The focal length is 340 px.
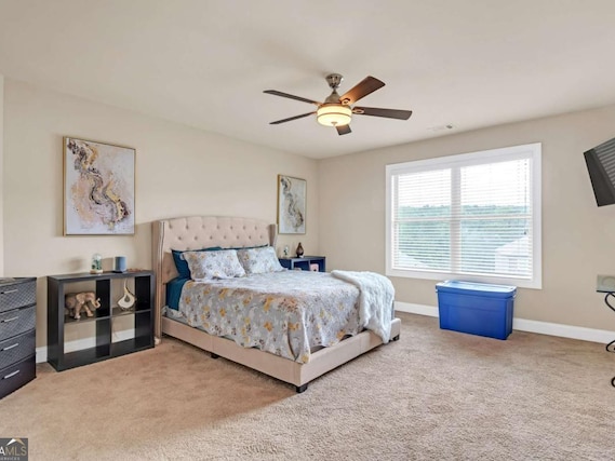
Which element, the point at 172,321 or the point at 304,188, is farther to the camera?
the point at 304,188

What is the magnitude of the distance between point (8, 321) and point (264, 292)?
1.96 metres

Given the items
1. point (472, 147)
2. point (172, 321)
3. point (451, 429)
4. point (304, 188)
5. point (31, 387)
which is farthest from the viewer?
point (304, 188)

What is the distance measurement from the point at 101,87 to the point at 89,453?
305cm

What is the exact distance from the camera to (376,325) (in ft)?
11.3

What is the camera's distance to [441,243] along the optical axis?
5090 millimetres

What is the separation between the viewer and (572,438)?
2103mm

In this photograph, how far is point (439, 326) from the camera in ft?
14.9

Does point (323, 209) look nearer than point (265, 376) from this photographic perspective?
No

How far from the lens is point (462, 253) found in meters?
4.89

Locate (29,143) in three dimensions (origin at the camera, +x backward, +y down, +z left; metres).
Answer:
(-3.18, -0.82, 2.59)

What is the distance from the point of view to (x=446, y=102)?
365 centimetres

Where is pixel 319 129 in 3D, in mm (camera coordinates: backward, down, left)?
(-4548, -1344, -157)

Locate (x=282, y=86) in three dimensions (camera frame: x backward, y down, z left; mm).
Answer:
(-3250, -1360, 235)

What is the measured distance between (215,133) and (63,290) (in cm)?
271

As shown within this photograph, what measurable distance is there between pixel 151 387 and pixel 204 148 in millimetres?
3036

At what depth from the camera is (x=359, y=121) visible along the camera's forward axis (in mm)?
4314

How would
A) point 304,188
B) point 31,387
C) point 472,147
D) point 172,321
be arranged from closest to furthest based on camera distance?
point 31,387
point 172,321
point 472,147
point 304,188

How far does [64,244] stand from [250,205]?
96.8 inches

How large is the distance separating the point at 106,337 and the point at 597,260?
5.42m

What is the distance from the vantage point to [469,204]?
4.82m

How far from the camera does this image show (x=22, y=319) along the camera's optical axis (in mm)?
2732

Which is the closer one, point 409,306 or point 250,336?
point 250,336
